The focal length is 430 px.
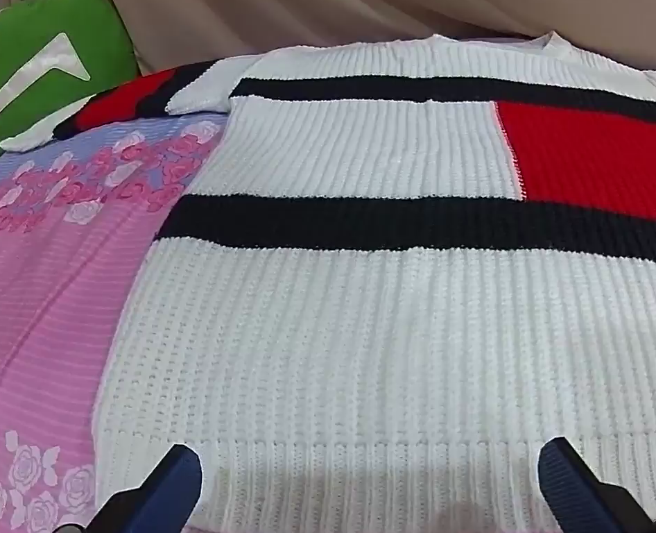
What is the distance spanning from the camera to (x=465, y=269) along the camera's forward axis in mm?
193

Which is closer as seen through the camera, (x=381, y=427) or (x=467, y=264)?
(x=381, y=427)

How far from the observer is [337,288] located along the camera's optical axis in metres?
0.20

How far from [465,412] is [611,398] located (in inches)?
2.45

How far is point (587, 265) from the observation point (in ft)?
0.60

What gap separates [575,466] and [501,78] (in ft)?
1.21

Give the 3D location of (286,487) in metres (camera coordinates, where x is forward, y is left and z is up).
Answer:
(0.135, 0.016, -0.077)

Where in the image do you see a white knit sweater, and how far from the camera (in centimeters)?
[438, 342], 16.7 centimeters

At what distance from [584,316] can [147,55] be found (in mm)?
698

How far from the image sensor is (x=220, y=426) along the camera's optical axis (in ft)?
0.50

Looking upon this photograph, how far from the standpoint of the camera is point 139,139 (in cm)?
38.2

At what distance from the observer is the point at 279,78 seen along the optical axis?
1.262 feet

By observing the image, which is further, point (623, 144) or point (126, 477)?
point (623, 144)

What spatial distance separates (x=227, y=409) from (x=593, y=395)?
0.15 m

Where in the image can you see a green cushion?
(36,71)

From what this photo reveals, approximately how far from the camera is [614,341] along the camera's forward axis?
151 mm

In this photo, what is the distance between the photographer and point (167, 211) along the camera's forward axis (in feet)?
0.93

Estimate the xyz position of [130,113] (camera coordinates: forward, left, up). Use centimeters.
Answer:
(41.5, 22.0, 17.3)

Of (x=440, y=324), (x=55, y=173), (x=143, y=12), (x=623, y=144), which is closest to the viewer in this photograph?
(x=440, y=324)
